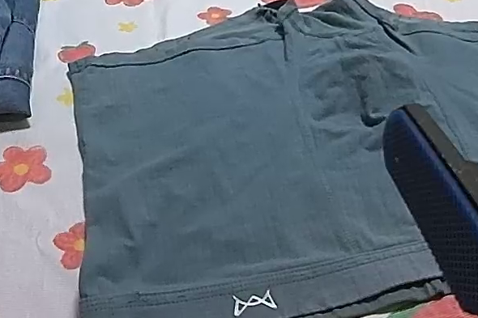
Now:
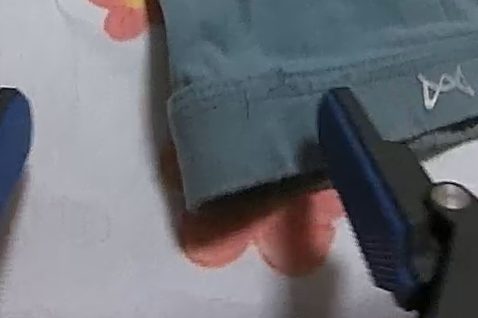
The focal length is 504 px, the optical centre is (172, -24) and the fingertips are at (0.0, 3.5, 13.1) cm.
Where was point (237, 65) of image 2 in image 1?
[118, 288]
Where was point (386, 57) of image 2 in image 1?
[214, 285]
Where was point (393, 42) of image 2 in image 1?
[228, 274]
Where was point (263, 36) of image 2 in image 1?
[143, 271]
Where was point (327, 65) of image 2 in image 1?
[173, 289]
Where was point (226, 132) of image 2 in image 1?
out of view
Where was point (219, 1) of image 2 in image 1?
[116, 252]
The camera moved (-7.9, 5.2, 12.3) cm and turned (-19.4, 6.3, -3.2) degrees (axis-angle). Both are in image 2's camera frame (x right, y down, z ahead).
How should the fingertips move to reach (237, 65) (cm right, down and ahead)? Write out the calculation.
Match in image 1: (118, 288)
Lens distortion: too large to triangulate
Estimated depth: about 13.6 cm
Right of the camera = (x - centre x) * depth / focal length = (237 - 172) * 13.6 / 504 = 1.8 cm
Down from the camera = (y - centre y) * depth / focal length = (65 - (-24)) * 13.6 / 504 = 2.4 cm
Offset = (right, down, depth) - fingertips = (1.8, 2.4, 13.6) - (0.0, 3.5, 13.1) = (1.8, -1.1, 0.5) cm
Between the fingers? maybe
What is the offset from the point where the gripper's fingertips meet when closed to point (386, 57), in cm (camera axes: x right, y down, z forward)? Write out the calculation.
Match in image 1: (214, 285)
Lens distortion: large, but it has little effect on this depth
Corrected for the turn = (214, 285) rotated by (19.4, -6.3, 3.2) degrees = (146, 84)
Parallax in x = 146 - 386 = -240 px
Pixels from centre = 146 - 172 = -26 px
Depth = (focal length * move right - pixels from centre * move ahead) / parallax = (504 * (-7.9) - (-26) * 12.3) / (-240) = (-3981.6 - (-319.8)) / (-240) = -3661.8 / (-240) = 15.3 cm
Right of the camera: about 7.0 cm
Down from the camera: about 2.7 cm
Offset = (right, down, depth) - fingertips = (7.0, 2.7, 15.3) - (0.0, 3.5, 13.1) = (7.0, -0.8, 2.2) cm
Between the fingers? no
